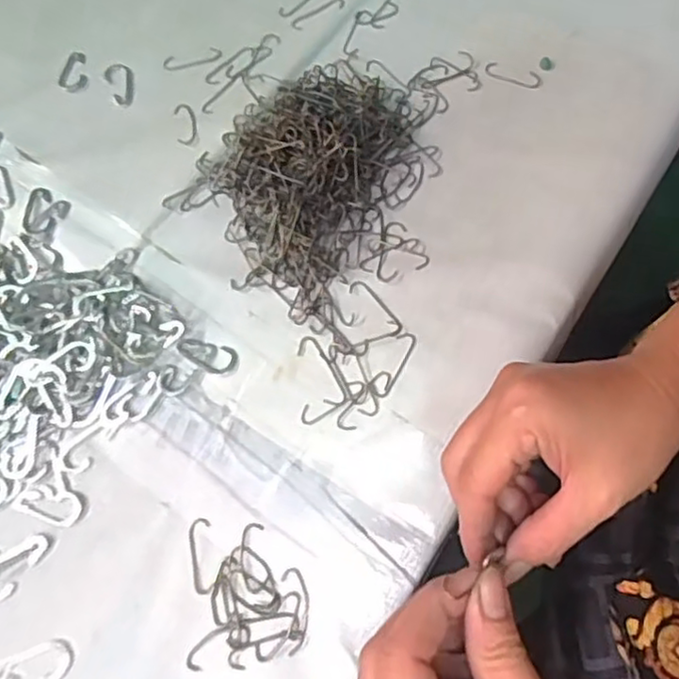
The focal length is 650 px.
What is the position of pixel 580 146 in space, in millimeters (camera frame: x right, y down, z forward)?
(165, -132, 408)

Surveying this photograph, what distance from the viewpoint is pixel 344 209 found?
423 millimetres

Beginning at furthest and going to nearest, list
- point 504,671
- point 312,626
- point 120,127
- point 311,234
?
point 120,127
point 311,234
point 312,626
point 504,671

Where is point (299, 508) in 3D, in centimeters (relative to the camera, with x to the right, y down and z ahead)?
(-1.6, 8.8, 39.1)

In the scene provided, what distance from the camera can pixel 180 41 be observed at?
0.49 metres

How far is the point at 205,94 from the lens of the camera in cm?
47.9

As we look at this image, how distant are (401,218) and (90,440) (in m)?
0.22

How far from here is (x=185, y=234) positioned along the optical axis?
1.473 ft

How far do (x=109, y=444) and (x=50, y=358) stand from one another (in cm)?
6.2

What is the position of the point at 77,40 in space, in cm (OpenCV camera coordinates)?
(-19.1, -22.9, 51.3)

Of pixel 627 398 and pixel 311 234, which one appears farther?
pixel 311 234

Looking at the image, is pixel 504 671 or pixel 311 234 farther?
pixel 311 234

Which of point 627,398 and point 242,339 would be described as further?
point 242,339

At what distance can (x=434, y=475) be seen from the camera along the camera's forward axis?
380 millimetres

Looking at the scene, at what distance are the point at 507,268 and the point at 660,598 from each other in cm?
20.3

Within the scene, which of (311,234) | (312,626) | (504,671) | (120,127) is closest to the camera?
(504,671)

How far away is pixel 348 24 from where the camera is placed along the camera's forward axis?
1.546 ft

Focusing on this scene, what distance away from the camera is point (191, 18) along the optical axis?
1.638 ft

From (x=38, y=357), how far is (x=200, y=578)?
0.16 m

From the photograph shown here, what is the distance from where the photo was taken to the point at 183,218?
1.482 feet

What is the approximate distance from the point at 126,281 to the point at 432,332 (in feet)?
0.64

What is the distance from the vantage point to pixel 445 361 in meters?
0.40

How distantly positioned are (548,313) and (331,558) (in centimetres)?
18.4
